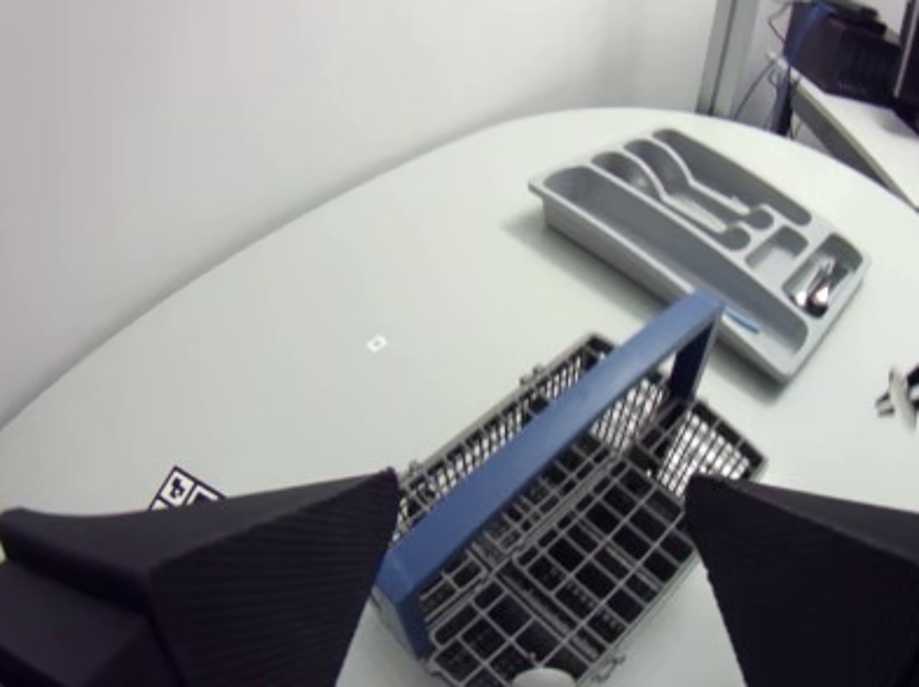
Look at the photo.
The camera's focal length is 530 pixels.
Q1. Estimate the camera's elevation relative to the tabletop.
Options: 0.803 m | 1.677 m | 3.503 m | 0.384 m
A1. 0.384 m

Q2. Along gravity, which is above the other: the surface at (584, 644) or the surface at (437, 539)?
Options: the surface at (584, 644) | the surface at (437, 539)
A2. the surface at (437, 539)

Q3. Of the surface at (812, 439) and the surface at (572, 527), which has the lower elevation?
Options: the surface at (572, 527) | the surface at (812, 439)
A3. the surface at (812, 439)

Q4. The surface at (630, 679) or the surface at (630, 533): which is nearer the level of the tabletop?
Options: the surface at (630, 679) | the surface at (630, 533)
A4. the surface at (630, 679)

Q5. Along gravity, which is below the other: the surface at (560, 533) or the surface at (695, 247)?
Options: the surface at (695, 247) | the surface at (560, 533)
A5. the surface at (695, 247)

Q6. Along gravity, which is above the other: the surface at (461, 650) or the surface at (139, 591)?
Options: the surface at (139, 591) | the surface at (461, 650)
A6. the surface at (139, 591)

